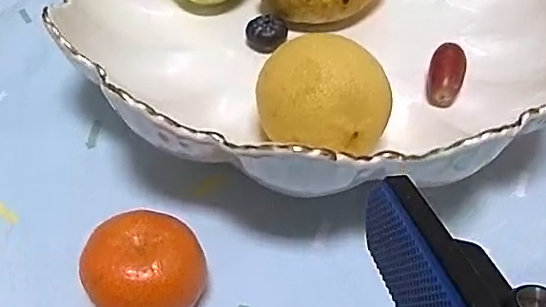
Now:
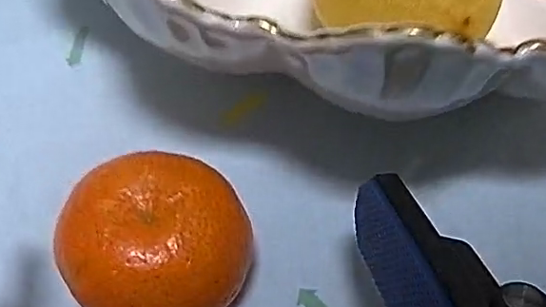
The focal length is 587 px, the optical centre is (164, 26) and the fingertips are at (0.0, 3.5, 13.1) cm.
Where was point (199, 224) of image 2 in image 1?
[172, 256]
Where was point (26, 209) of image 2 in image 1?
[55, 248]
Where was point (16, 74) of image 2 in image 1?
[47, 152]
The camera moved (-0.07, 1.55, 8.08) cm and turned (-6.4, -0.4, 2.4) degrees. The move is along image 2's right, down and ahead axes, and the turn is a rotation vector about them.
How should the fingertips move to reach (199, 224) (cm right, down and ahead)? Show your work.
Match in image 1: (172, 256)
Lens distortion: too large to triangulate
Estimated depth ≈ 12.0 cm
Right of the camera ≈ 0.7 cm
Down from the camera ≈ 4.2 cm
Offset = (right, down, depth) - fingertips = (0.7, 4.2, 12.0) - (0.0, 3.5, 13.1) = (0.7, 0.7, -1.1) cm
If I closed now, would that point be between the fingertips? yes
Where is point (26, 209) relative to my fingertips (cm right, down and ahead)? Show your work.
Match in image 1: (55, 248)
Lens distortion: significant, but it mostly cancels in the depth
With the camera's turn undone = (55, 248) rotated by (6.4, 0.4, -2.4) degrees = (71, 180)
Shift in x = 71 - 26 = 45 px
Pixels from centre = 71 - 164 = -93 px
Depth = (focal length * move right - pixels from centre * move ahead) / shift = (587 * (-0.07) - (-93) * 8.08) / 45 = (-41.09 - (-751.44)) / 45 = 710.35 / 45 = 15.8 cm
Right of the camera ≈ -3.9 cm
Down from the camera ≈ 5.2 cm
Offset = (right, down, depth) - fingertips = (-3.9, 5.2, 15.8) - (0.0, 3.5, 13.1) = (-3.9, 1.7, 2.7) cm
If I closed now, would that point be between the fingertips? no
